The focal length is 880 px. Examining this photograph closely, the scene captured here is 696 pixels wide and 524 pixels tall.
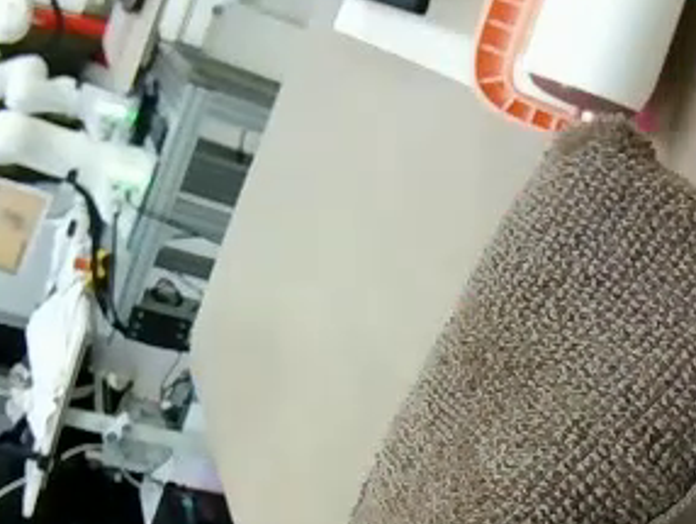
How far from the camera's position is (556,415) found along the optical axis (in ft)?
0.369

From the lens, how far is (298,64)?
739 millimetres

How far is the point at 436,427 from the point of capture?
122mm

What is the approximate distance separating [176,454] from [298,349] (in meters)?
1.794

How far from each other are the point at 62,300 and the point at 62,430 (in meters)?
0.336

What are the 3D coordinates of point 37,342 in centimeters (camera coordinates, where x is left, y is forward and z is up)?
(83.1, 228.8, -20.0)

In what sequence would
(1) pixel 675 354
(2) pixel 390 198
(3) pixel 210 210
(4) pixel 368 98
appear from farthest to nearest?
(3) pixel 210 210, (4) pixel 368 98, (2) pixel 390 198, (1) pixel 675 354

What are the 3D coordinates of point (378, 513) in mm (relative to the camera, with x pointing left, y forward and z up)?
(-4, 122, -35)

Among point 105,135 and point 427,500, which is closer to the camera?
point 427,500

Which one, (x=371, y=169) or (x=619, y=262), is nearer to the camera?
(x=619, y=262)

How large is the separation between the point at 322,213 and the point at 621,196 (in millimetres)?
474

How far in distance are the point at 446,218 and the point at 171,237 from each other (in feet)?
5.608

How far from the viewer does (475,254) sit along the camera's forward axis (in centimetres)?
40.1

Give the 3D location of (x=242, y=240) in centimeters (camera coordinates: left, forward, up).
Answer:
(8.8, 74.5, 1.9)

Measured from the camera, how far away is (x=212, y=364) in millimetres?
732

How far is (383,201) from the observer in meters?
0.510

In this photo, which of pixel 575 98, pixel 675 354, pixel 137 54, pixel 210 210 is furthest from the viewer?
pixel 210 210

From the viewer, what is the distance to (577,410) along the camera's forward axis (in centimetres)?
11.2

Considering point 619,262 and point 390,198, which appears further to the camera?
point 390,198

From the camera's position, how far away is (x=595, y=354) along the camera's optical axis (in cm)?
11.4

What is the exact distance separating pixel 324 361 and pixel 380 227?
0.086 metres

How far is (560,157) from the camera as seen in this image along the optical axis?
13.1 cm

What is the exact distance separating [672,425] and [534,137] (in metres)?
0.286
